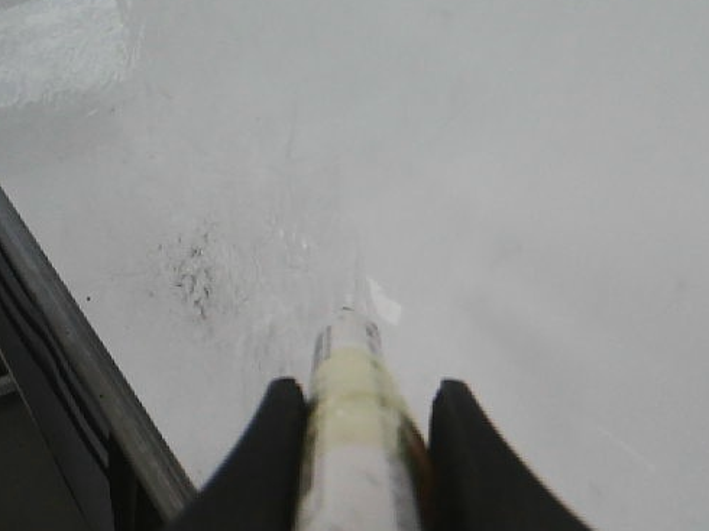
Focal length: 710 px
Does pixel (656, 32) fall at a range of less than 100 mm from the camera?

no

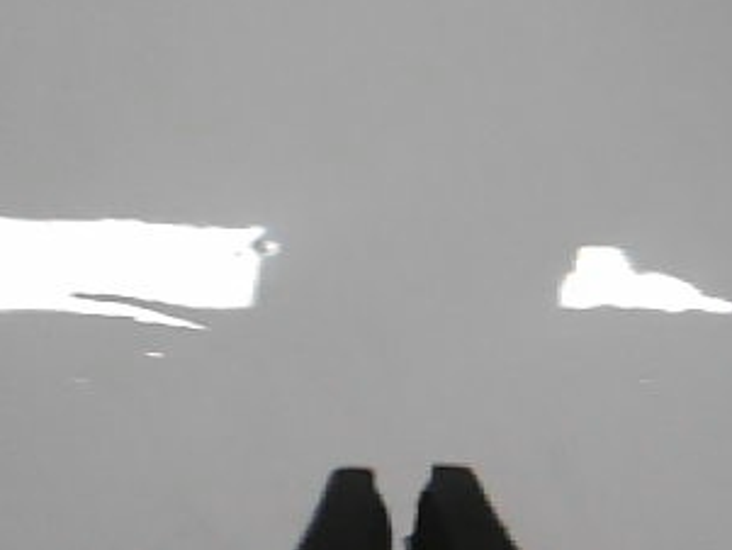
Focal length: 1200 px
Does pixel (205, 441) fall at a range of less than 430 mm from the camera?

yes

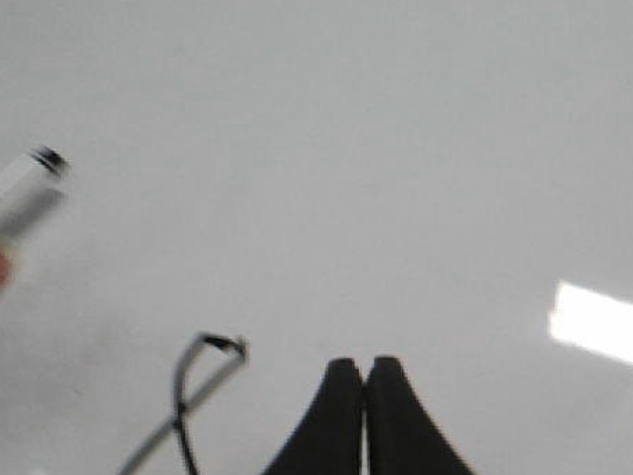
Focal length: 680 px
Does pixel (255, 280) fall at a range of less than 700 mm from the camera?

yes

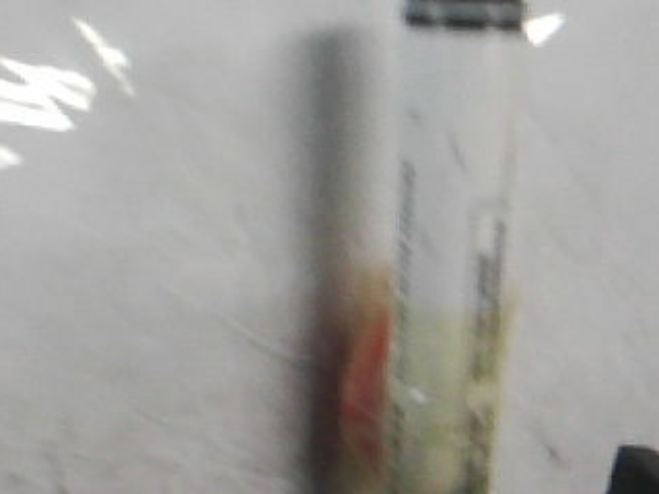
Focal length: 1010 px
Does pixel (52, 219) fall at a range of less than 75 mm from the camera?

no

